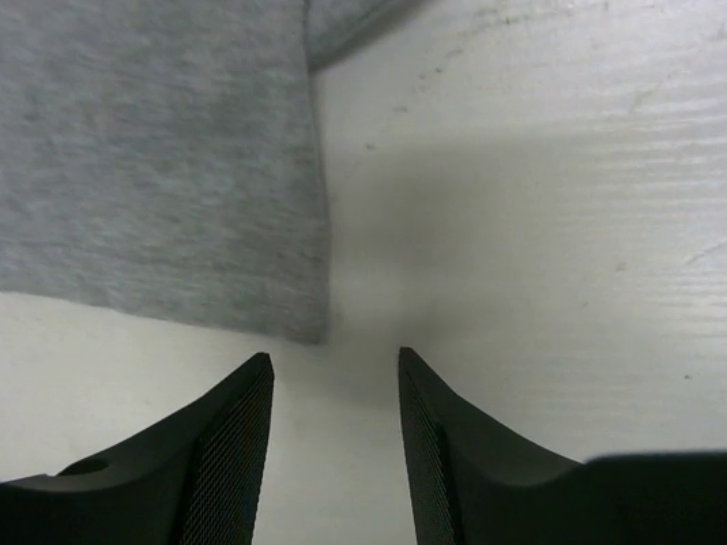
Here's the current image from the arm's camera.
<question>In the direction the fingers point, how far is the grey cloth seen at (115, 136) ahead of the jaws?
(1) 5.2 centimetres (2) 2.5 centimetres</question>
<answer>(1)</answer>
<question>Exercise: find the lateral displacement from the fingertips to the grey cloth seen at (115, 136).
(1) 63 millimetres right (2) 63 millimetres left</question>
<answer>(2)</answer>
